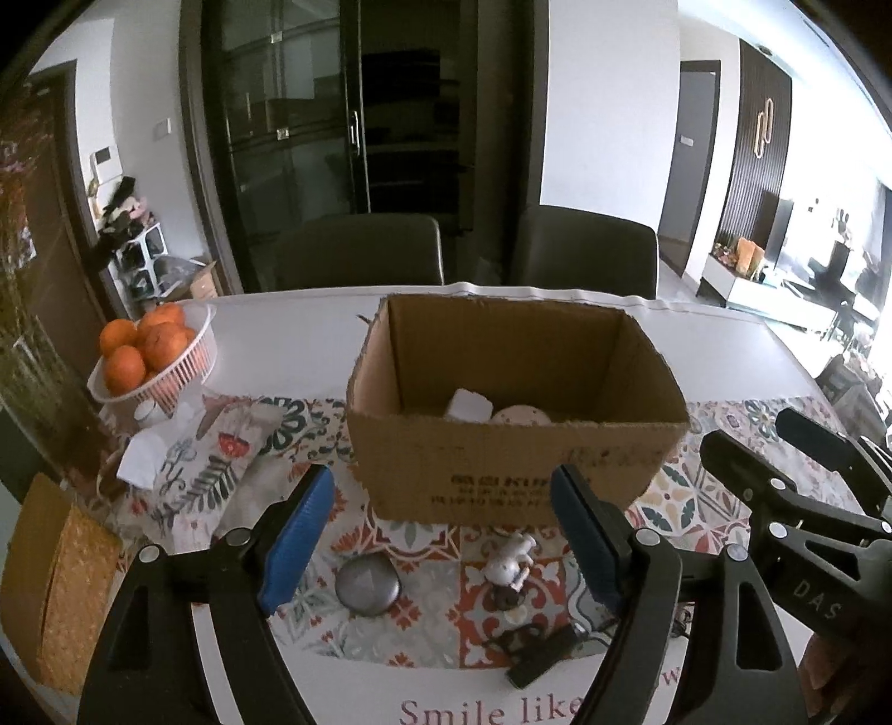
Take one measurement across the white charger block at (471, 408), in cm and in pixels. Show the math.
Actual span ≈ 4.5 cm
Edge pixels: (450, 401), (491, 415)
Apparent span = √((491 - 450)² + (415 - 401)²) = 43 px
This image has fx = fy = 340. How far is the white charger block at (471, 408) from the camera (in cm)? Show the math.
Distance from the camera = focal length × actual span / apparent span = 340 × 4.5 / 43 = 35.6 cm
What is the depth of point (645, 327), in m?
0.54
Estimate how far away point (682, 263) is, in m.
2.45
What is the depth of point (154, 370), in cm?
35.0
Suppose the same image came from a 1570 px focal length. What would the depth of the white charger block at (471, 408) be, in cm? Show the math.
Distance from the camera = focal length × actual span / apparent span = 1570 × 4.5 / 43 = 164.3 cm
